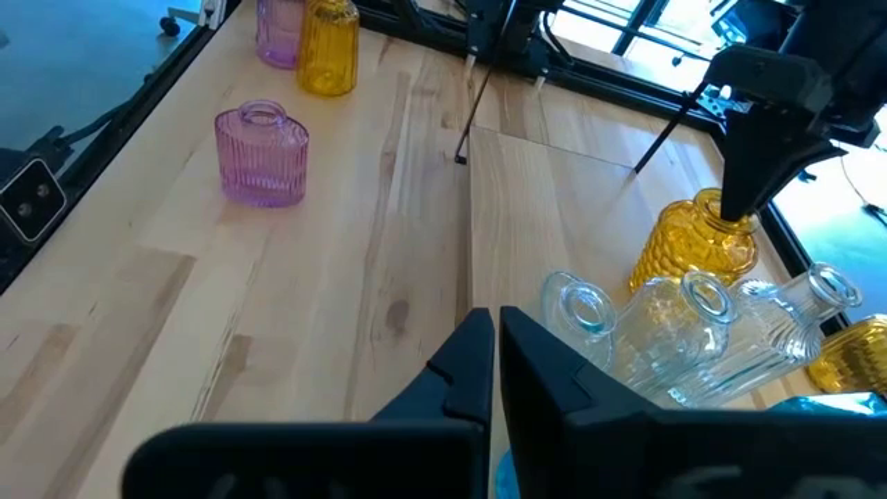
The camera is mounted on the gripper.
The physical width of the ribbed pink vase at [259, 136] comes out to 6.6 cm.
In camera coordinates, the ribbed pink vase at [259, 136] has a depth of 33.8 cm.
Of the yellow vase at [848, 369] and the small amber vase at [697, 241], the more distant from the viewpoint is the yellow vase.
